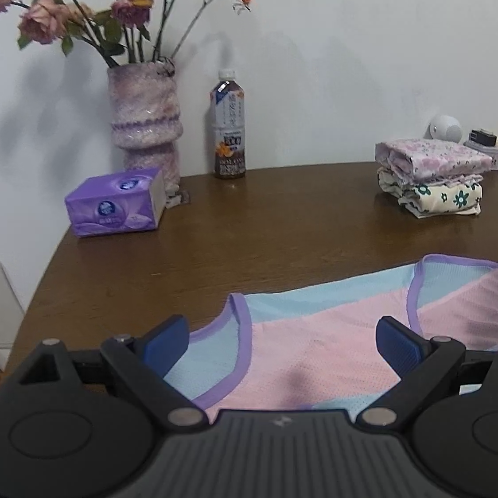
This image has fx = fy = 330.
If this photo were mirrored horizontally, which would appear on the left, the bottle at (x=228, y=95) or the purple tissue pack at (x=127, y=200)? The bottle.
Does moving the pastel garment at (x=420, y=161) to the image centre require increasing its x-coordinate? No.
